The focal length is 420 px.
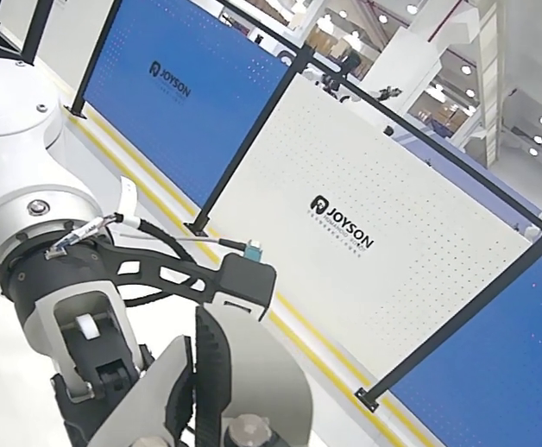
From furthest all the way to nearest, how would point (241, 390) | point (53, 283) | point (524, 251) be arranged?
1. point (524, 251)
2. point (53, 283)
3. point (241, 390)

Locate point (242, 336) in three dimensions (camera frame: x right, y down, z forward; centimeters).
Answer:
(-0.7, 2.6, 9.8)

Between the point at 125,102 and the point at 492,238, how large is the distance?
1.360 meters

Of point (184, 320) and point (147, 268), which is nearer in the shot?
point (147, 268)

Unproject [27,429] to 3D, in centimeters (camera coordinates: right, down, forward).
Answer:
(-21.4, 17.7, 32.6)

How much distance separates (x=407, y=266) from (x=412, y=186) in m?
0.231

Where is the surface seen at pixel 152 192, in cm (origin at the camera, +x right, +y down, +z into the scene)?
(-45.2, -12.7, 160.1)

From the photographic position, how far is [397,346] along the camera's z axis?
4.360 feet

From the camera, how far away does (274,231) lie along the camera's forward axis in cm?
145.2

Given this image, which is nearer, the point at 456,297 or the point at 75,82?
the point at 456,297

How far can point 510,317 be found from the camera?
4.145ft

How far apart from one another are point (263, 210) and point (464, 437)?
958mm

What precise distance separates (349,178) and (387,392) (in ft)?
2.277

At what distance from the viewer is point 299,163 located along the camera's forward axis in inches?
55.92

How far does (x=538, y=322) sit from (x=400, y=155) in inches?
24.07

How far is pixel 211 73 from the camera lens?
1.551 m

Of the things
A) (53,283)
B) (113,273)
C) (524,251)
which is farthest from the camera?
(524,251)

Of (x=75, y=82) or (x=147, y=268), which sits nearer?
(x=147, y=268)

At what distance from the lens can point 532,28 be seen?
3.926m

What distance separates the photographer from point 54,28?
192.2 cm

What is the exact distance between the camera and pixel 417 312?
1310mm

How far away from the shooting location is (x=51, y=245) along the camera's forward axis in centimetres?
21.1

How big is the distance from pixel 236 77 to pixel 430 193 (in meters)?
0.730
